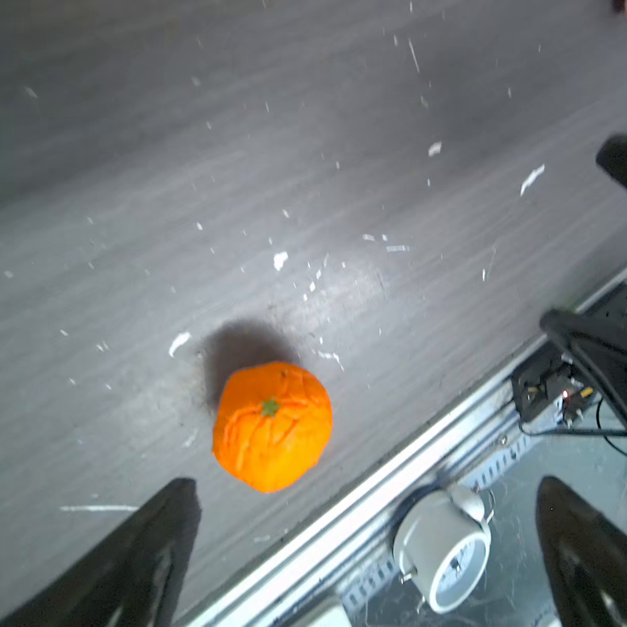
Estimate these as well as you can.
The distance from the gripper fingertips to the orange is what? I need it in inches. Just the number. 3.7
